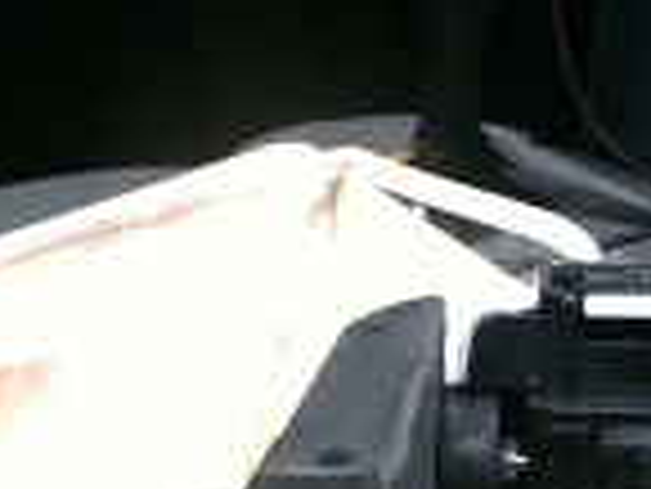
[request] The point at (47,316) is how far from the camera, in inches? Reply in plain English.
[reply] The point at (47,316) appears at a camera distance of 11.9 inches.
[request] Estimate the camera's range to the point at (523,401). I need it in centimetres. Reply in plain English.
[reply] The estimated depth of the point at (523,401) from the camera is 9.7 centimetres.
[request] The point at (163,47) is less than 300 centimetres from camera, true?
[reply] Yes.
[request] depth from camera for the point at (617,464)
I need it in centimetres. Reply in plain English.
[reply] Measured from the camera, the point at (617,464) is 8.8 centimetres away.
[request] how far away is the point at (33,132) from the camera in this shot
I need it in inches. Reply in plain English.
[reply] The point at (33,132) is at a depth of 67.5 inches.
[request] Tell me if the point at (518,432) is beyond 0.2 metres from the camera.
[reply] No.
